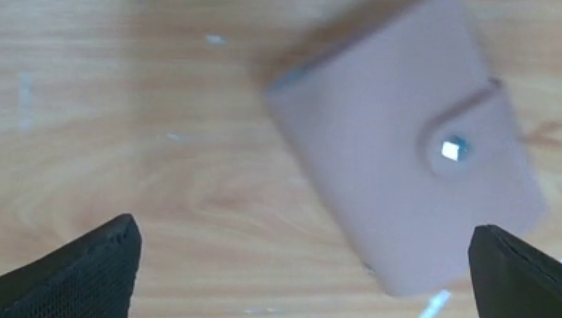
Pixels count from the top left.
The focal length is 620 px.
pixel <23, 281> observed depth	10.4 centimetres.
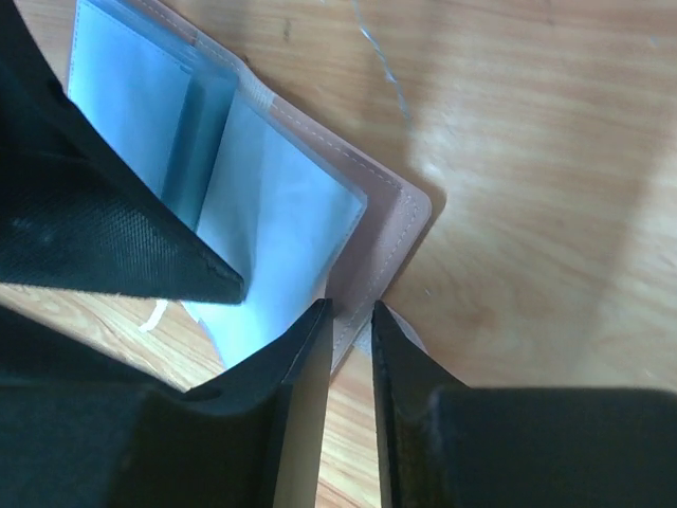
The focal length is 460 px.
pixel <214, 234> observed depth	17.5 centimetres.
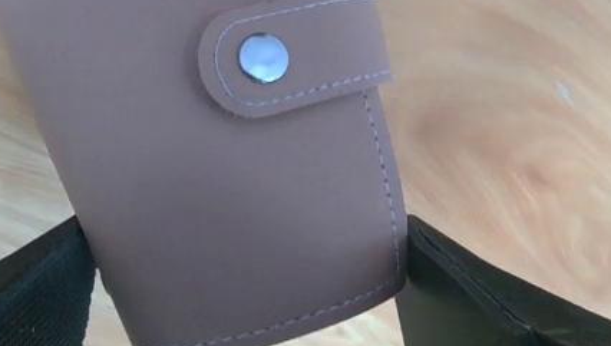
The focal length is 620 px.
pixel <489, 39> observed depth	19.5 centimetres.
